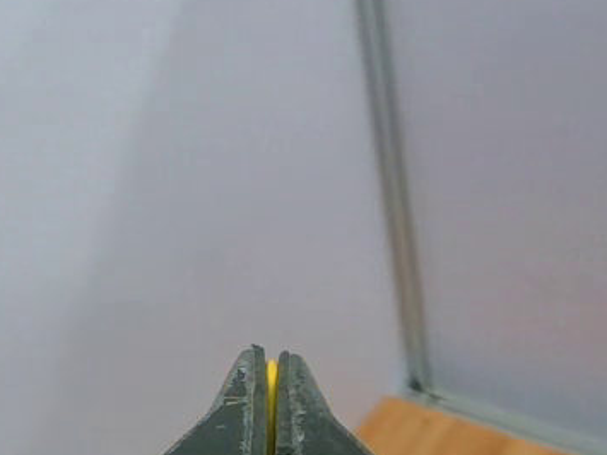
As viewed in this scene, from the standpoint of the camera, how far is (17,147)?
62.1 centimetres

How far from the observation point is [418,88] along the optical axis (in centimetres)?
95.0

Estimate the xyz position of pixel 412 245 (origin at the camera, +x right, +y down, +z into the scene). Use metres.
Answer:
(0.156, 0.027, 1.071)

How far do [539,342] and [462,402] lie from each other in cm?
18.6

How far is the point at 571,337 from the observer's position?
97.4 centimetres

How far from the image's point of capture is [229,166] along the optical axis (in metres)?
0.815

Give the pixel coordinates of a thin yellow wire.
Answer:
[272, 395]

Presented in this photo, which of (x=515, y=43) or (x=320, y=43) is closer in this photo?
(x=515, y=43)

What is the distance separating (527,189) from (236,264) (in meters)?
0.369

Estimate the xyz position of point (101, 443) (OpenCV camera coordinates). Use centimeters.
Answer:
(-20.4, 21.8, 72.4)

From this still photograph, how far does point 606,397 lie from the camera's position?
3.227ft

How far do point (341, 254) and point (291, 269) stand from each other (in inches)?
4.01

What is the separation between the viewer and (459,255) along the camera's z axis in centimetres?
103.1

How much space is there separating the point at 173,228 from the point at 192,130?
102 mm

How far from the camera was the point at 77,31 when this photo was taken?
65.2cm

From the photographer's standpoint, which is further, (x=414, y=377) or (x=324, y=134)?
(x=414, y=377)

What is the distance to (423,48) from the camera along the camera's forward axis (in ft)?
3.019
